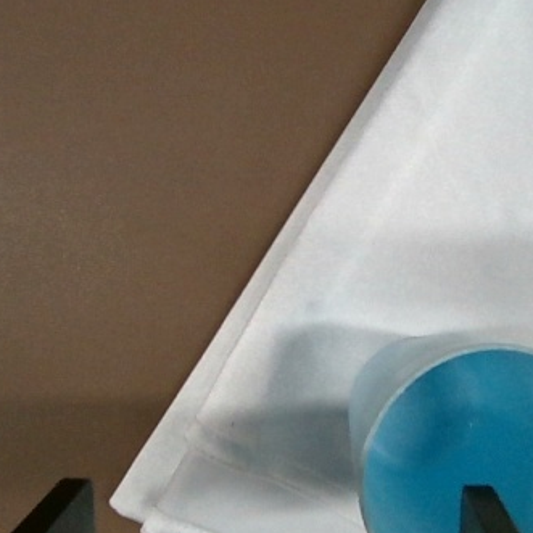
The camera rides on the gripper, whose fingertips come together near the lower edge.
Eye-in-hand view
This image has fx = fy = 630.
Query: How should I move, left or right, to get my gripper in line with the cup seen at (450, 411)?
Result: right
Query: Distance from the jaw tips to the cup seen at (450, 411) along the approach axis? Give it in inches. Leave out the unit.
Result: 3.7
